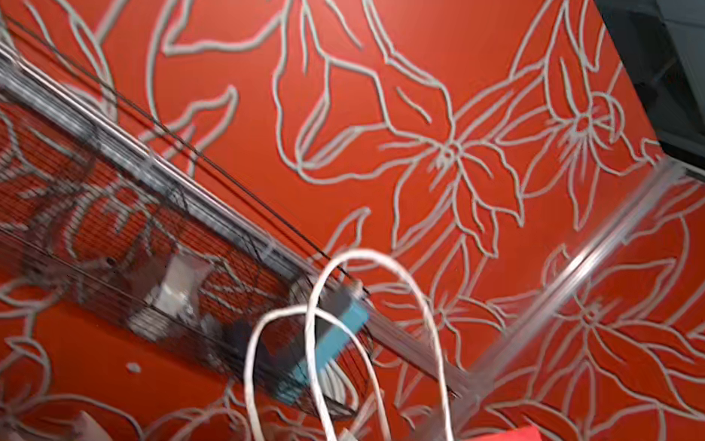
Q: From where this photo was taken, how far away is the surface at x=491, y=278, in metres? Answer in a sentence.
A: The surface at x=491, y=278 appears at a camera distance of 0.95 m.
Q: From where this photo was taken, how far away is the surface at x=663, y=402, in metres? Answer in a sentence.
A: The surface at x=663, y=402 appears at a camera distance of 0.83 m.
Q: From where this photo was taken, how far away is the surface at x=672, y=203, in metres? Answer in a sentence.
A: The surface at x=672, y=203 appears at a camera distance of 0.97 m.
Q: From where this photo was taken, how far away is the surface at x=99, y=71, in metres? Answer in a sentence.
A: The surface at x=99, y=71 appears at a camera distance of 0.52 m.
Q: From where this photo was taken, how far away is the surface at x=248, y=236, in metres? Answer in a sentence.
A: The surface at x=248, y=236 appears at a camera distance of 0.66 m.
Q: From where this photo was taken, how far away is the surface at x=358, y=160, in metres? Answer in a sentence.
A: The surface at x=358, y=160 appears at a camera distance of 0.71 m.
